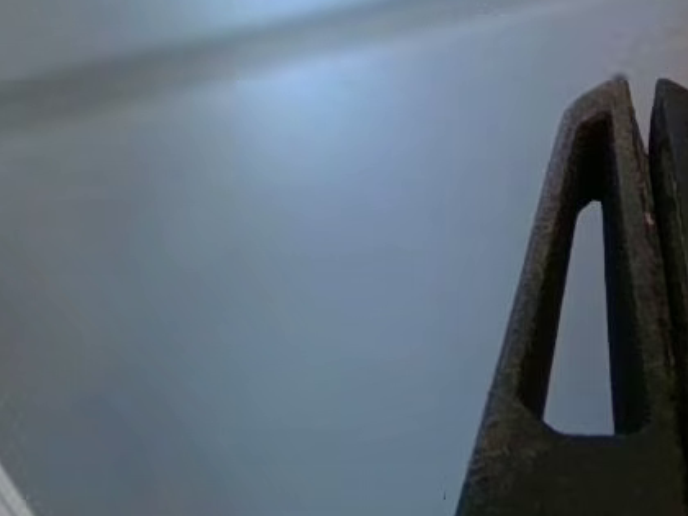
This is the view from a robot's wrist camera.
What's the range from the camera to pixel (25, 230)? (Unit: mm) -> About 765 millimetres.
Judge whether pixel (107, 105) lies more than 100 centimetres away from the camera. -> No
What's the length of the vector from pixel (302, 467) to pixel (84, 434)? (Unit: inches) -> Just about 7.9 inches.
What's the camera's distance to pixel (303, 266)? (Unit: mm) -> Looks like 847 millimetres.
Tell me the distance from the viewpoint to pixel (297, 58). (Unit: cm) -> 72.4 centimetres or so.
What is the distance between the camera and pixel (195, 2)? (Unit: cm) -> Its depth is about 68.3 centimetres.
